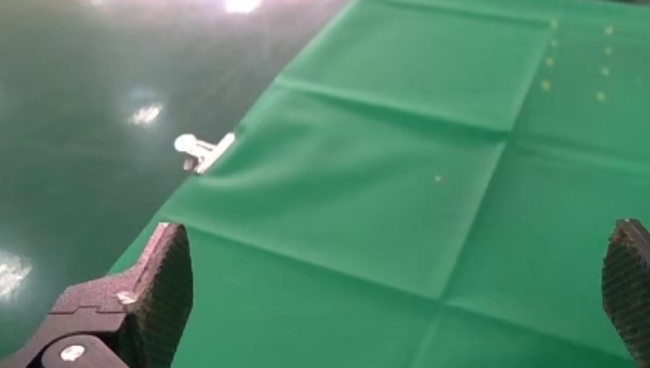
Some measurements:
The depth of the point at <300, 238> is 0.673 m.
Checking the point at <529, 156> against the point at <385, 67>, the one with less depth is the point at <529, 156>.
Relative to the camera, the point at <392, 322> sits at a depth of 0.596 m.
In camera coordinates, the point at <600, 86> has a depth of 0.811 m.
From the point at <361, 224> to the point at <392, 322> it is 0.122 m.
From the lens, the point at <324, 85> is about 0.850 m away.
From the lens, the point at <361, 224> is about 0.678 m away.
